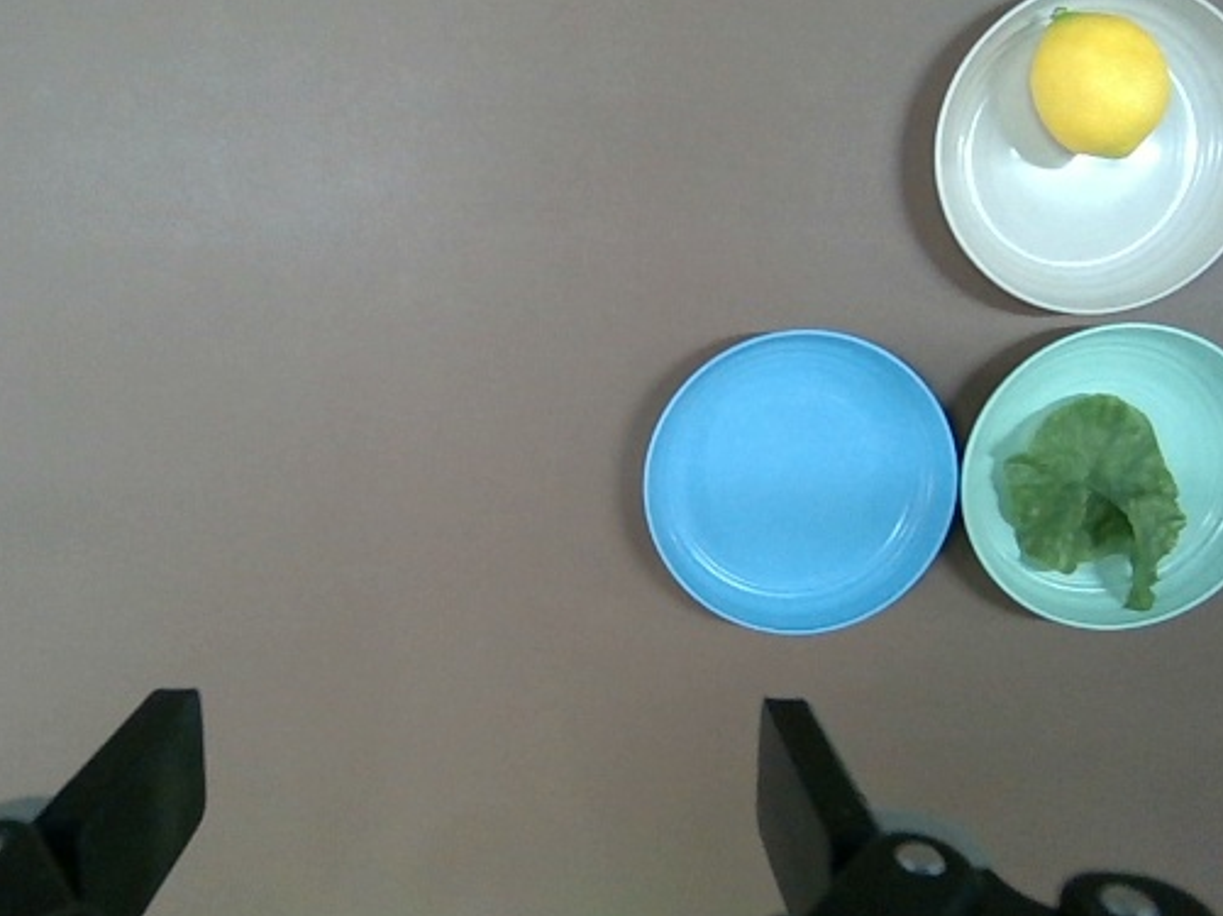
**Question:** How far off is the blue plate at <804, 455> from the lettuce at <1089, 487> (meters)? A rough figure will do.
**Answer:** 0.19 m

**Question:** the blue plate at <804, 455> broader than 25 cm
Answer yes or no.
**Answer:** no

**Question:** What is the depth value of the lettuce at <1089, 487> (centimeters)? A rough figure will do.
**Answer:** 61 cm

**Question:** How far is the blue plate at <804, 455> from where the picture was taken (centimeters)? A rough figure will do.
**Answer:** 62 cm

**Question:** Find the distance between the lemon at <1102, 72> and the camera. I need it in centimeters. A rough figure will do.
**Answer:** 53 cm

